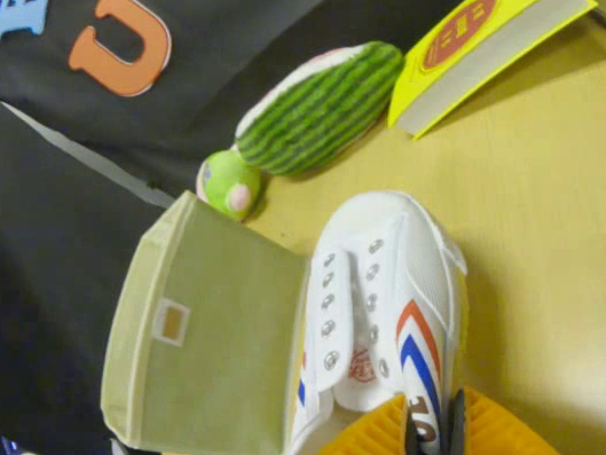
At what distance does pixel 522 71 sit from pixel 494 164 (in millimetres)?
159

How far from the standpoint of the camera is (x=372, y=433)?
4.11 inches

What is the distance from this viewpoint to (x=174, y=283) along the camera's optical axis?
332 mm

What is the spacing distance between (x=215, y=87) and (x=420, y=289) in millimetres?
798

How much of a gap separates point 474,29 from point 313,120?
244 millimetres

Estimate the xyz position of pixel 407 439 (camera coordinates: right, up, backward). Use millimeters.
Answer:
(27, -79, -98)

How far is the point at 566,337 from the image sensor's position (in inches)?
6.62

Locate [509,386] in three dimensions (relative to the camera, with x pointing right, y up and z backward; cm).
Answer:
(11.8, -11.4, -18.0)

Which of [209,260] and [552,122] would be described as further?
[209,260]

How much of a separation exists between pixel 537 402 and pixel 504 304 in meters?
0.083

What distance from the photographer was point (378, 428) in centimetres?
10.7

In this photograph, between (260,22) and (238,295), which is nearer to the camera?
(238,295)

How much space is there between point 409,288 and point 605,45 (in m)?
0.375

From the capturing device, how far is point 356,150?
0.517 metres

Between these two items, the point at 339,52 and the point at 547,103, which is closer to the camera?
the point at 547,103

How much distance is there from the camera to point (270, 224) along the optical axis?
583 millimetres

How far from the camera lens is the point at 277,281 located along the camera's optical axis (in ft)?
1.364

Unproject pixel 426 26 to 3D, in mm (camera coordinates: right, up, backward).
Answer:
(187, 426, -556)

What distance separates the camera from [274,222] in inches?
22.65

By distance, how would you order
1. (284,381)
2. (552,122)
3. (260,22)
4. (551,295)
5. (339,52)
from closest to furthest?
(551,295) < (552,122) < (284,381) < (339,52) < (260,22)

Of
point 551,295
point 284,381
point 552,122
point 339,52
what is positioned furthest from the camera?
point 339,52

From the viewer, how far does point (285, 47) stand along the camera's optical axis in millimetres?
664

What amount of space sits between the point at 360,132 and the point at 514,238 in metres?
0.315
